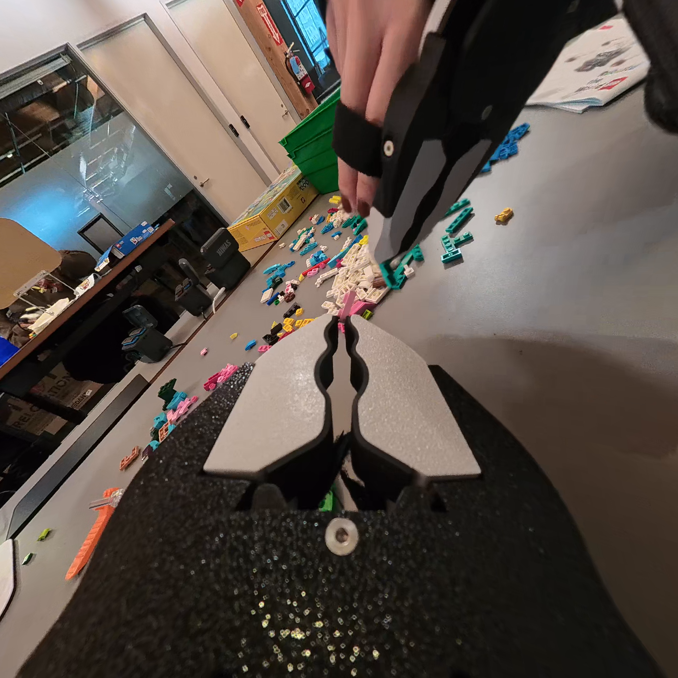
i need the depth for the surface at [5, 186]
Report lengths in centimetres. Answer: 259.2 centimetres
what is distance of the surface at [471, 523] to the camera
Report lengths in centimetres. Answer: 5.5 centimetres
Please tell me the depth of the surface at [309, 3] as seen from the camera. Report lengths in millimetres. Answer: 4208 millimetres
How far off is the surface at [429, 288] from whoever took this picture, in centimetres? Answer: 23.5 centimetres
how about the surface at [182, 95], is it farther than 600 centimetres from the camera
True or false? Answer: false
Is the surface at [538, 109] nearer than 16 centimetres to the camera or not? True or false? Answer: false
